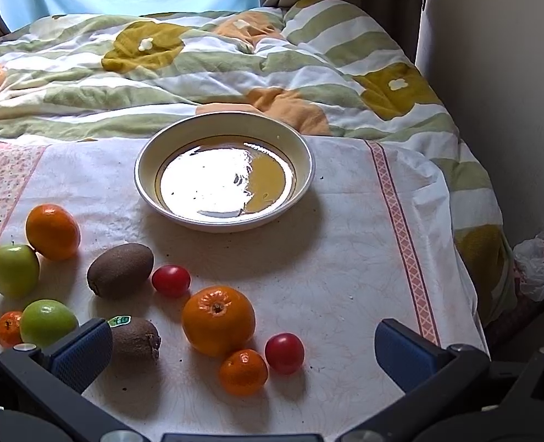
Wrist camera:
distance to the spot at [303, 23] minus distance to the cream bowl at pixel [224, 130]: 669 millimetres
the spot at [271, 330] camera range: 351 millimetres
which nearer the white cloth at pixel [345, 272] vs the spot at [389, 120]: the white cloth at pixel [345, 272]
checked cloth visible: false
